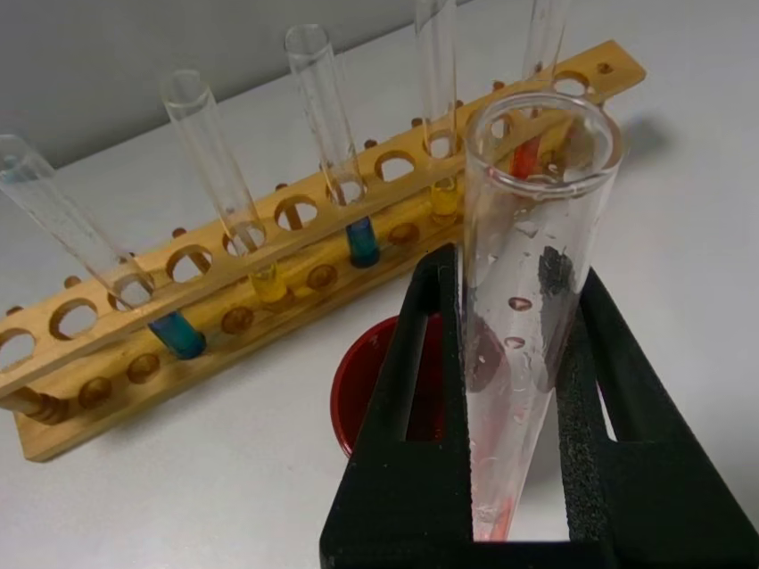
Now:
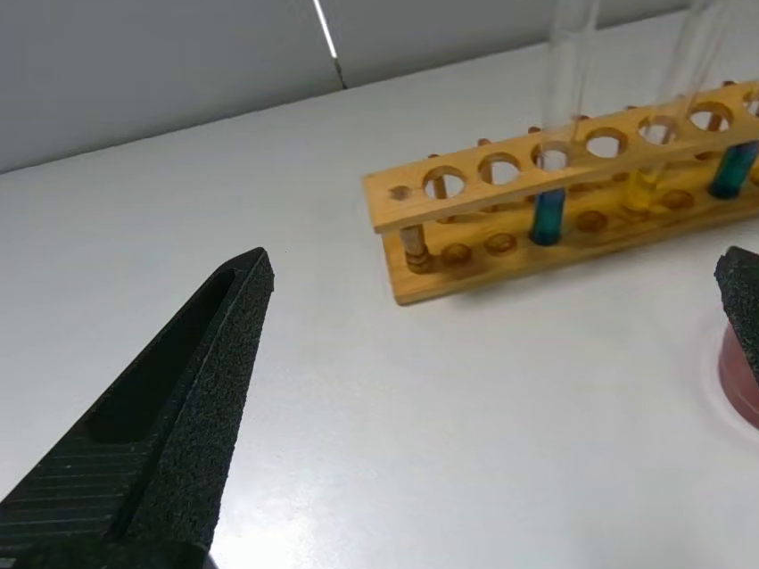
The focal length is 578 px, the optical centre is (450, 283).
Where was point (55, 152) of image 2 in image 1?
out of view
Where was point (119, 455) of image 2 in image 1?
on the gripper
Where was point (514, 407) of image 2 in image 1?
[174, 547]
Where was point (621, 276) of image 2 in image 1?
[277, 369]
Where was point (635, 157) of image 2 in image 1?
[219, 275]
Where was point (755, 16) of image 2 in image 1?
[399, 54]
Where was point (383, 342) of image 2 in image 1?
[25, 512]
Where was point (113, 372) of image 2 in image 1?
out of view
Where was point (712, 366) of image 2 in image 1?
hidden
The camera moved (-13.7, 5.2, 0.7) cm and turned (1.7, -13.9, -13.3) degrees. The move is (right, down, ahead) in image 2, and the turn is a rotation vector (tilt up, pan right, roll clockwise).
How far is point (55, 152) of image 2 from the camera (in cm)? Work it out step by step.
Match in image 1: out of view, so can't triangulate
Depth ≈ 48.6 cm
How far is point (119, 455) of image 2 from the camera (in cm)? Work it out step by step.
Match in image 1: it moves with the camera, so can't triangulate
Depth ≈ 7.2 cm
